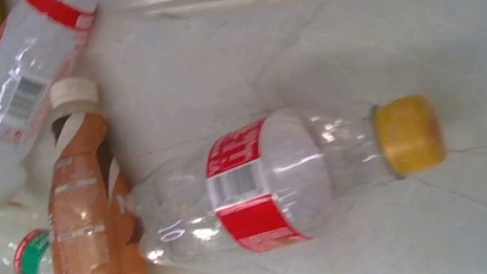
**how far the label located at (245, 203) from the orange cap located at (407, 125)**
My estimate is 7.3 cm.

